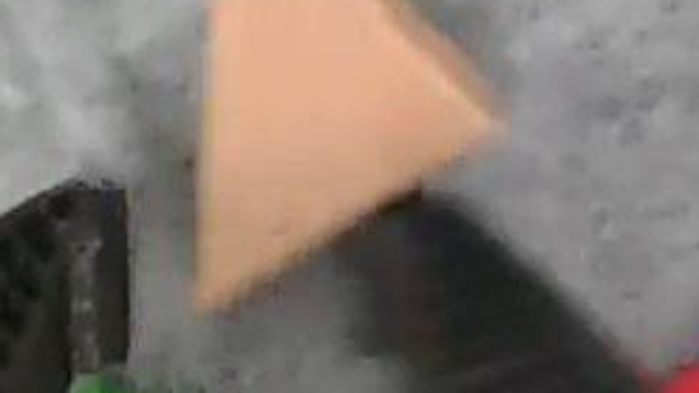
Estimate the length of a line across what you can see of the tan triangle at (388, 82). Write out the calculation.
Actual size ≈ 2.7 cm
Opposite edges: (208, 70), (490, 89)
Apparent size = √((490 − 208)² + (89 − 70)²) = 283 px
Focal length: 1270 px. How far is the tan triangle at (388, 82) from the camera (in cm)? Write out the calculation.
Distance = focal length × actual size ÷ apparent size = 1270 × 2.7 ÷ 283 = 12.1 cm
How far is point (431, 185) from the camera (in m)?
0.128
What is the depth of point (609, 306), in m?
0.135
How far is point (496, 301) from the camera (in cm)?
10.6
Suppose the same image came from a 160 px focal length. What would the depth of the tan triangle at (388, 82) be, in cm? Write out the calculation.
Distance = focal length × actual size ÷ apparent size = 160 × 2.7 ÷ 283 = 1.5 cm
